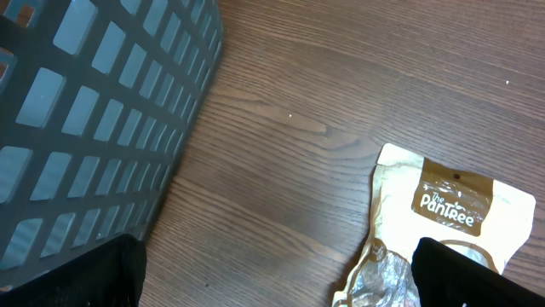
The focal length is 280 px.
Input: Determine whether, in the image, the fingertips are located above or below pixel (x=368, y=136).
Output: In the image, the fingertips are below pixel (x=368, y=136).
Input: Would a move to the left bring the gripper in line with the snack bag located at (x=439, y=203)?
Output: no
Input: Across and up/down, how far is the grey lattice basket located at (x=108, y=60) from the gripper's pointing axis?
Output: You'd move 91 millimeters left and 51 millimeters up.
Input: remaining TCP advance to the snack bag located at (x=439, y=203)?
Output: 154 millimeters.
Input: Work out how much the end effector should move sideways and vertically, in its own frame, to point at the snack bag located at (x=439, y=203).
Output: Shift 167 millimeters right and 93 millimeters down.
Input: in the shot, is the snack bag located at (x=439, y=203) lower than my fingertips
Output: No.
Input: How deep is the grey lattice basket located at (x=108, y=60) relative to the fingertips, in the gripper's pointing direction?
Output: Estimated 88 millimeters.
